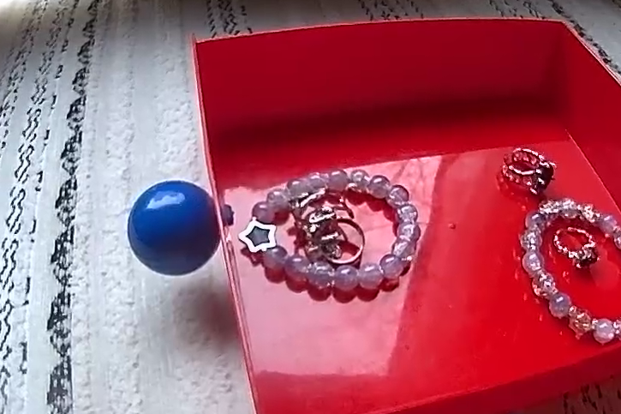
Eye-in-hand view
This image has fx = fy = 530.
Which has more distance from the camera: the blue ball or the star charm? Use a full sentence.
Comparing the star charm with the blue ball, the object at greater depth is the star charm.
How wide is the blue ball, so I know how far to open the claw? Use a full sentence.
From the image, the width of the blue ball is estimated at 3.2 cm.
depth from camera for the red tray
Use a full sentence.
From the lens, the red tray is about 24.8 cm away.
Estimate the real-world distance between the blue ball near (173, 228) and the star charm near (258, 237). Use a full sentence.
Going straight from the blue ball to the star charm covers 5.1 cm.
